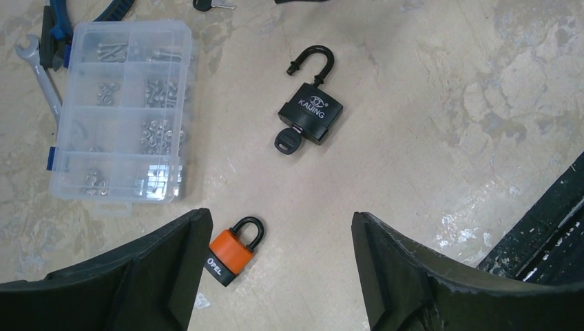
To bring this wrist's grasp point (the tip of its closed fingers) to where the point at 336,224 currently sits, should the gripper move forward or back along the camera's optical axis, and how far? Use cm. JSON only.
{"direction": "forward", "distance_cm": 17.3}

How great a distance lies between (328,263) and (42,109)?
0.402 metres

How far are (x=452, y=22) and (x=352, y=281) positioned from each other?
0.315 meters

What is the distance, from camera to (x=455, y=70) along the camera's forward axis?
0.332m

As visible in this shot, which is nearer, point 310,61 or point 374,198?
point 374,198

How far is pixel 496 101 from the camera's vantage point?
32.3 centimetres

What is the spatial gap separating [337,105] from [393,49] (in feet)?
0.336

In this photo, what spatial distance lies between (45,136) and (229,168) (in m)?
0.243

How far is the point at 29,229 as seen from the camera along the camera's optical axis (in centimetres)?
35.2

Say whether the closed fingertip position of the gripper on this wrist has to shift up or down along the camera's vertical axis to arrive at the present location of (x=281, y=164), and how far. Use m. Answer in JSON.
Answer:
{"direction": "up", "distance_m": 0.028}

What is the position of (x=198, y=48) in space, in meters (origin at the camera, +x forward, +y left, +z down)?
(0.364, 0.121, -0.148)

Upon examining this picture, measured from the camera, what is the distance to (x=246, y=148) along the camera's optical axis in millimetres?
342

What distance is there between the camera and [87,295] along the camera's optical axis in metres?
0.059

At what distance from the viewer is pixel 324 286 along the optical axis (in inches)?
12.34

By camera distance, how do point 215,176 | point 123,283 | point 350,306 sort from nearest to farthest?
point 123,283 → point 350,306 → point 215,176

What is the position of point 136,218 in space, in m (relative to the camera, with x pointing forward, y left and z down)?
(0.342, 0.186, 0.059)

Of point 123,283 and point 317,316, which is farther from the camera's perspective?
point 317,316

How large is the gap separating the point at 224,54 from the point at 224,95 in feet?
0.171

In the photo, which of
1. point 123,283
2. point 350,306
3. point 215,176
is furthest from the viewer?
point 215,176

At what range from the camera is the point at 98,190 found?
12.07 inches

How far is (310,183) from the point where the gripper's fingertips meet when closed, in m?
0.183

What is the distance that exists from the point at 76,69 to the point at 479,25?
461 mm

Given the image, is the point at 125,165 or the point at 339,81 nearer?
the point at 125,165

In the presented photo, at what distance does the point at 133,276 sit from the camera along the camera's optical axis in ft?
0.251

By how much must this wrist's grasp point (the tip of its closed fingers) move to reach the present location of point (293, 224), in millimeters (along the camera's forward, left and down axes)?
(177, -5, 37)

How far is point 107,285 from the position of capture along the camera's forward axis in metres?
0.066

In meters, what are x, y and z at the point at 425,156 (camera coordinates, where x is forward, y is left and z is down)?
(0.323, -0.141, -0.013)
